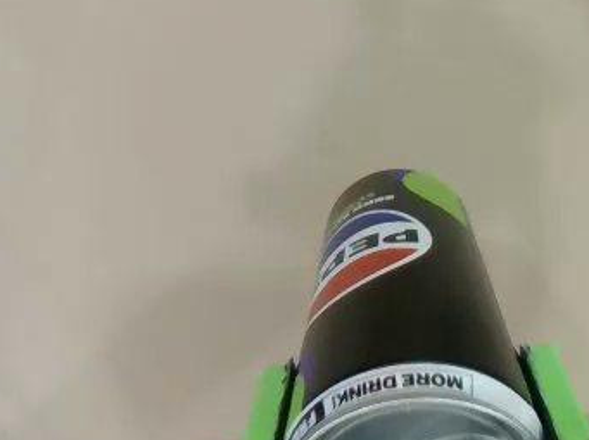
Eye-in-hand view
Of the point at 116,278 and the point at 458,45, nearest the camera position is the point at 458,45.
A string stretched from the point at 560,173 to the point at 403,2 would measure one hundred eighteen millimetres.
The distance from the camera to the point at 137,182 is three hundred nineteen millimetres.
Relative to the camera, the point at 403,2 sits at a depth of two hundred eighty-six millimetres.
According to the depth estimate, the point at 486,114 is two hundred ninety-six millimetres from the camera.
